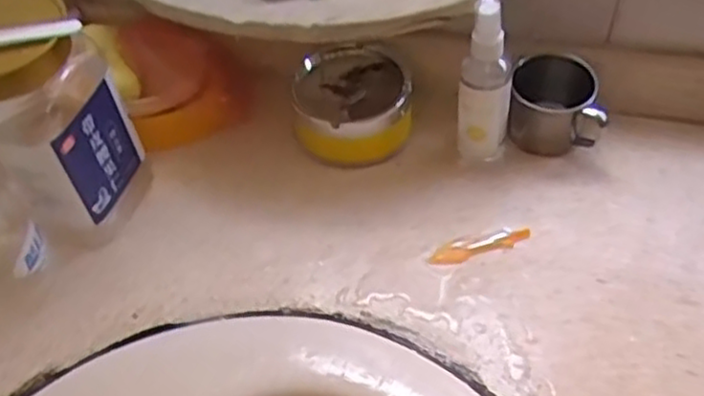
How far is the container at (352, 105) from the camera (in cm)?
60.1
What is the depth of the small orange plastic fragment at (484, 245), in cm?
53.0
